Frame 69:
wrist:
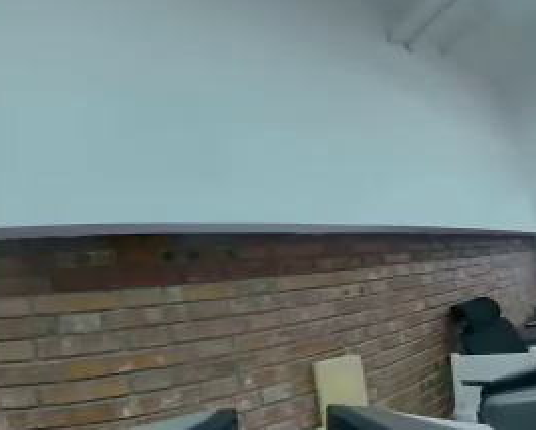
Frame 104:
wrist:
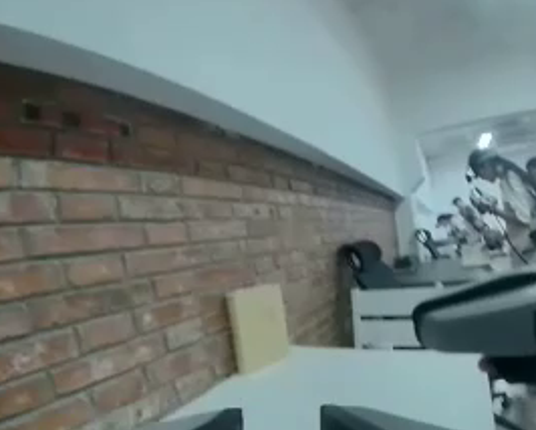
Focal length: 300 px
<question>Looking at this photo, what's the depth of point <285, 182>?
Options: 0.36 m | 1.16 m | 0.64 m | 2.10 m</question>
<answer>1.16 m</answer>
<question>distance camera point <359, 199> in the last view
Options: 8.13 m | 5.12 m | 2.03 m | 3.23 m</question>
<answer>2.03 m</answer>
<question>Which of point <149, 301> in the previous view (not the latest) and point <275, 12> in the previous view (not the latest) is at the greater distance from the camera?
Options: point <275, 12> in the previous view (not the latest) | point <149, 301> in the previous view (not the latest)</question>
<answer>point <275, 12> in the previous view (not the latest)</answer>
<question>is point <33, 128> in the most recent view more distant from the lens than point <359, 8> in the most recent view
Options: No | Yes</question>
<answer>No</answer>
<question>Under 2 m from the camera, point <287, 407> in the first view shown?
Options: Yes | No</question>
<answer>Yes</answer>
